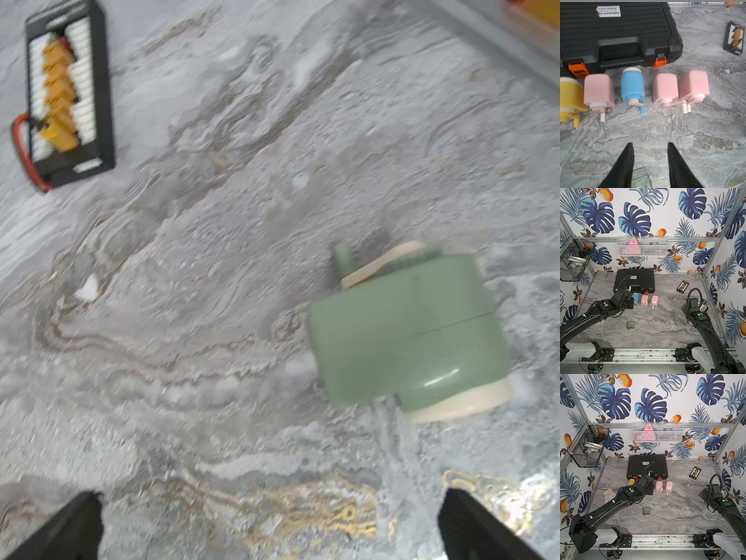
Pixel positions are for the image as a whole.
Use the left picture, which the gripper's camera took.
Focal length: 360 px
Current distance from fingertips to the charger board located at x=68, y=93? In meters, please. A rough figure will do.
0.33
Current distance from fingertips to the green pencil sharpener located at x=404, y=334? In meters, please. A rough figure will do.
0.09
